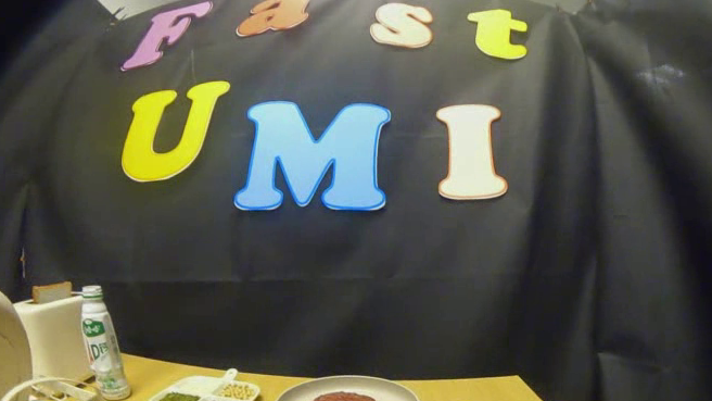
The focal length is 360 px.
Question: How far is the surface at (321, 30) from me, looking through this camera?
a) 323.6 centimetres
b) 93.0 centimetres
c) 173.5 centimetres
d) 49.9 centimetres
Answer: b) 93.0 centimetres

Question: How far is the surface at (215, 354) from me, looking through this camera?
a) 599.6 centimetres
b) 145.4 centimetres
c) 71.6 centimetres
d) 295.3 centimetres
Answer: c) 71.6 centimetres

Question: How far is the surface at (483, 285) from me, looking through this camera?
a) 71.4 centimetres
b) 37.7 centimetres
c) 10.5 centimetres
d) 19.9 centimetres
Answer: a) 71.4 centimetres

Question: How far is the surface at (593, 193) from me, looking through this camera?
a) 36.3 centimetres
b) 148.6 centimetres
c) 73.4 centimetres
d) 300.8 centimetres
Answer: c) 73.4 centimetres

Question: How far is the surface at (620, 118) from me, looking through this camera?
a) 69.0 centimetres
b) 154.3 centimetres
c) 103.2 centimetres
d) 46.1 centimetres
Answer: a) 69.0 centimetres

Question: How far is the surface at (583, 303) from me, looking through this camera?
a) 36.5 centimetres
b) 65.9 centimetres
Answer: b) 65.9 centimetres

